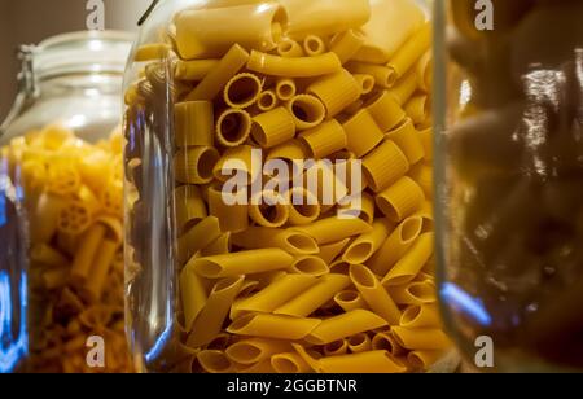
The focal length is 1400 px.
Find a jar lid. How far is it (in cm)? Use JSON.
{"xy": [82, 53], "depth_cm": 134.0}
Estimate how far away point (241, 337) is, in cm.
95.9
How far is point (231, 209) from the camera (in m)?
0.960
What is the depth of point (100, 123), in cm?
135.4
